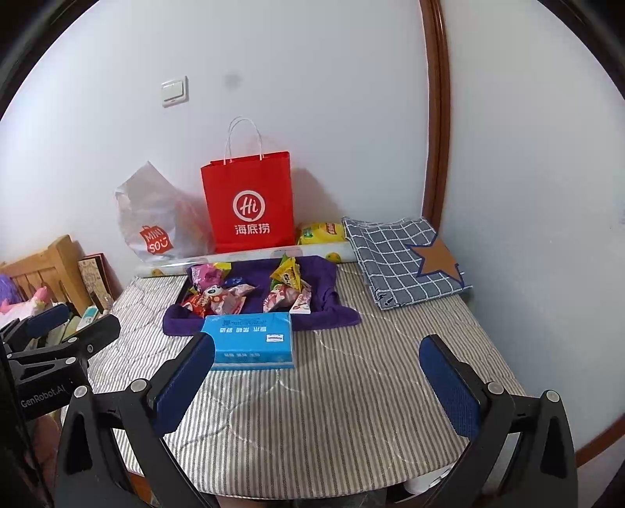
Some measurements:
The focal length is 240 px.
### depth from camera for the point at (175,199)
around 53.8 centimetres

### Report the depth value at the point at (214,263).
around 53.1 centimetres

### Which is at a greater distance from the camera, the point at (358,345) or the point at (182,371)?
the point at (358,345)

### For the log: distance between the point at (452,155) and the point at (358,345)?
around 62.1 centimetres

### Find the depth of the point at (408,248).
around 61.5 centimetres

